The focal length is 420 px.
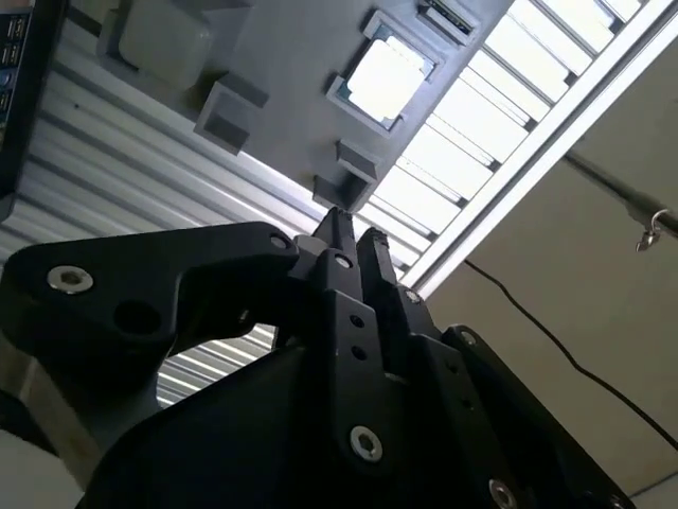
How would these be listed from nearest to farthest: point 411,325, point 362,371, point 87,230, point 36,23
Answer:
point 362,371, point 411,325, point 36,23, point 87,230

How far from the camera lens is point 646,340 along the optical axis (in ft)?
5.091

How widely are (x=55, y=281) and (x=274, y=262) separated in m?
0.046

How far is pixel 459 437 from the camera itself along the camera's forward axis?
72 mm

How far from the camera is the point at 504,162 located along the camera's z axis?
34.1 cm

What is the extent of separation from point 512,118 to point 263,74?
191 mm

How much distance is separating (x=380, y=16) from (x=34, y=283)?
27.1 centimetres

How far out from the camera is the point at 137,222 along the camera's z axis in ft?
1.193

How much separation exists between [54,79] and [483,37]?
0.306 m

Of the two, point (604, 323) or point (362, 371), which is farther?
point (604, 323)

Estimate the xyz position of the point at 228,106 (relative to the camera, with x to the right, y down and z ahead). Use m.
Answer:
(-0.081, -0.108, 0.308)

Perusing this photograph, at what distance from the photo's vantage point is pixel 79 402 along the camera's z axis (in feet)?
0.205

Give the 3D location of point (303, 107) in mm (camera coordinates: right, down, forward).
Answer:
(-26, -108, 308)

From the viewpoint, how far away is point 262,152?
32.8 cm

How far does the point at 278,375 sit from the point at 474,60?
0.295 metres

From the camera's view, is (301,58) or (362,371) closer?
(362,371)

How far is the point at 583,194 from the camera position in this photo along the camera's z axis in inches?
49.17

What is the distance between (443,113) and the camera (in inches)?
12.55

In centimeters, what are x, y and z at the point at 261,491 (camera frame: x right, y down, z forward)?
(-1.1, 3.2, 5.7)

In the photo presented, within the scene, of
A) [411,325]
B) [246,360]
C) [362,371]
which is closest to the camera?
[362,371]

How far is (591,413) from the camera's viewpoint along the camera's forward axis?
180.8cm

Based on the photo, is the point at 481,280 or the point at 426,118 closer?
the point at 426,118

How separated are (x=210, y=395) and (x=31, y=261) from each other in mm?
36
